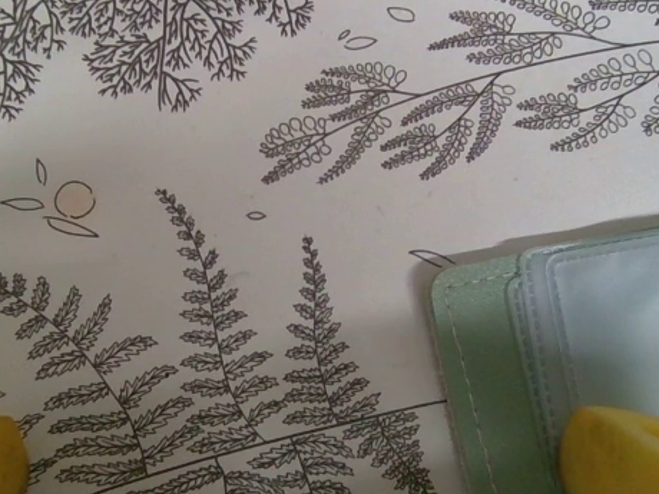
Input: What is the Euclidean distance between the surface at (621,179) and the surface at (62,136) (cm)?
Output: 10.5cm
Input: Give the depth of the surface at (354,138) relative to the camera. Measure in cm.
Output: 10.5cm
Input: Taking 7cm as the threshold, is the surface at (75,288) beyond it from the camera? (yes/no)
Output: Yes
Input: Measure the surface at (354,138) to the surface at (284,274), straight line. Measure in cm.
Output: 2.9cm
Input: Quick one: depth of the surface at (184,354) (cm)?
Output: 9.7cm
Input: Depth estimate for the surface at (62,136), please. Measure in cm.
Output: 10.1cm
